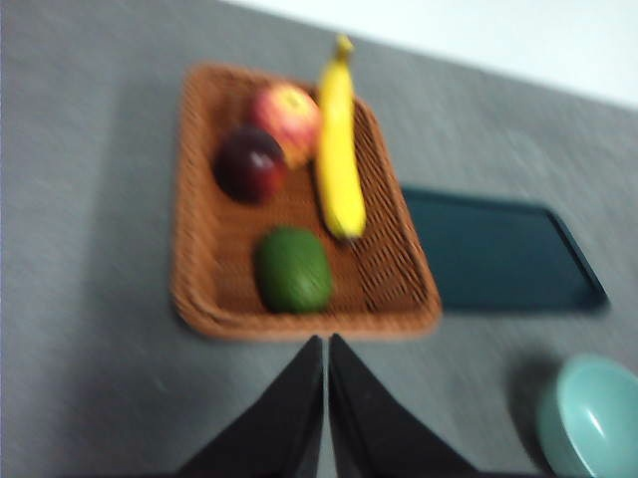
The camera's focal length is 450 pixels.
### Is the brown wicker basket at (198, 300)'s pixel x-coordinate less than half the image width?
yes

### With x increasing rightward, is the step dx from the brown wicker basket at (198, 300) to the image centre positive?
yes

